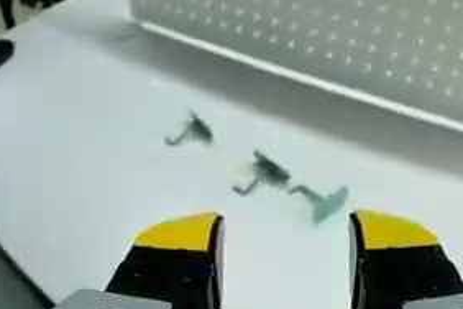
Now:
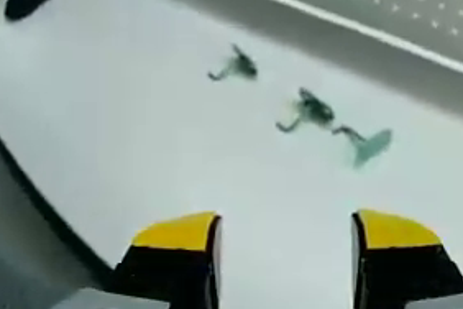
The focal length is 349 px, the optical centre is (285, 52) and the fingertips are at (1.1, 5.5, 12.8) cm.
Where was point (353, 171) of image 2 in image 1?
[312, 229]
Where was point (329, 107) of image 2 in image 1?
[284, 168]
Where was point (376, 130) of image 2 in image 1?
[333, 188]
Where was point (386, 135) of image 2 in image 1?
[343, 192]
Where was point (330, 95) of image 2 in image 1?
[285, 155]
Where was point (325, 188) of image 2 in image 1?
[285, 247]
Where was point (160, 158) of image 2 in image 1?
[120, 225]
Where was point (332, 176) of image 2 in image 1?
[291, 236]
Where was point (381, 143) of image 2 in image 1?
[339, 201]
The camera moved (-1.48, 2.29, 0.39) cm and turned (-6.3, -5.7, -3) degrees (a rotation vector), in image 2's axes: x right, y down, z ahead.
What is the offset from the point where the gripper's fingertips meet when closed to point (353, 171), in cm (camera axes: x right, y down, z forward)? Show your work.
Match in image 1: (312, 229)
Lens distortion: too large to triangulate
Depth ≈ 28.0 cm
Right of the camera ≈ 5.8 cm
Down from the camera ≈ 10.1 cm
Offset = (right, down, depth) − fingertips = (5.8, 10.1, 28.0) − (1.1, 5.5, 12.8) = (4.7, 4.6, 15.2) cm
Between the fingers? no
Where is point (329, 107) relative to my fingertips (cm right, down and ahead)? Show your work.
Match in image 1: (284, 168)
Lens distortion: too large to triangulate
Depth ≈ 33.0 cm
Right of the camera = (x − centre x) × depth ÷ focal length = (329 − 285) × 33.0 ÷ 349 = 4.2 cm
Down from the camera = (y − centre y) × depth ÷ focal length = (107 − 52) × 33.0 ÷ 349 = 5.2 cm
Offset = (right, down, depth) − fingertips = (4.2, 5.2, 33.0) − (1.1, 5.5, 12.8) = (3.1, -0.3, 20.2) cm
Between the fingers? no
